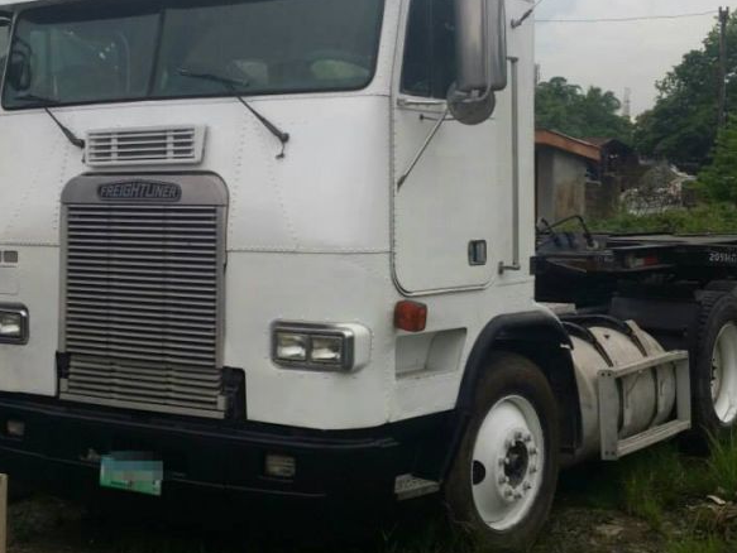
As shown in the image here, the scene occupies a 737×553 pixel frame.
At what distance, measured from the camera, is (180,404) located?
4.86 m

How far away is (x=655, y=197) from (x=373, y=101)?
31027 millimetres

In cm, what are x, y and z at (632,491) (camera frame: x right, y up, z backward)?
(143, -117, -635)

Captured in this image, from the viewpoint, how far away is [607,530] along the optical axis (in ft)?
19.8

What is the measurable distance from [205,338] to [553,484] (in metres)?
1.95

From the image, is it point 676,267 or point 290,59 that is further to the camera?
point 676,267

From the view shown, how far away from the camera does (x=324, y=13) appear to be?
4.81 metres

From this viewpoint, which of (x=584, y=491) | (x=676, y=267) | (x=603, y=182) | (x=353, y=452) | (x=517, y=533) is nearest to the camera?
(x=353, y=452)

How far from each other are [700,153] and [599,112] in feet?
75.9

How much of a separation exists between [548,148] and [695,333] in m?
4.64

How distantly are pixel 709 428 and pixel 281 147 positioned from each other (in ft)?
12.5

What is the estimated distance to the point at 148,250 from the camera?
492cm

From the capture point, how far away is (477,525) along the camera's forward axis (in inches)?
202

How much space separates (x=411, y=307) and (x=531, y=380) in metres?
1.08

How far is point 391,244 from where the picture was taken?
4658mm

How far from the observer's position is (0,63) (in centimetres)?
1163

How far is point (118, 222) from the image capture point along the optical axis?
502 centimetres

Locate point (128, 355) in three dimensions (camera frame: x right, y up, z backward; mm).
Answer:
(-1016, -334, -4975)

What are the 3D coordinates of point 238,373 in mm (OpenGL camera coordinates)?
(-525, -390, -4739)

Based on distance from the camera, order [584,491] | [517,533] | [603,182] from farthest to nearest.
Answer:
[603,182] → [584,491] → [517,533]

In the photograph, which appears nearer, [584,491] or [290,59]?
[290,59]

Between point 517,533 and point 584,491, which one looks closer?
point 517,533

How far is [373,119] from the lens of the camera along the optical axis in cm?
463
